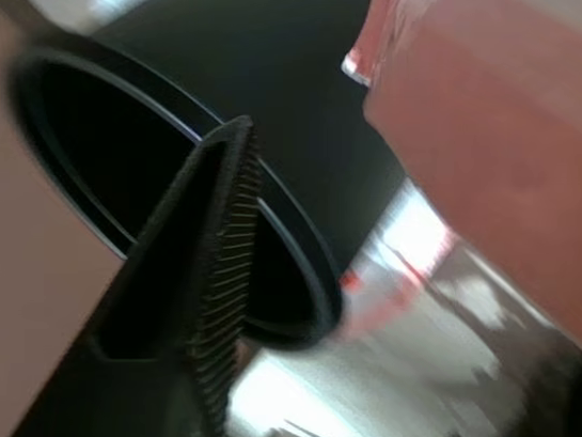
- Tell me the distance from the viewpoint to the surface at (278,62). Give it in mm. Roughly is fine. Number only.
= 370
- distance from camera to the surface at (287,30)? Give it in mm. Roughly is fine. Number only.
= 381
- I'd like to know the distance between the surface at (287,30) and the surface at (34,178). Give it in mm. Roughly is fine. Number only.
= 662
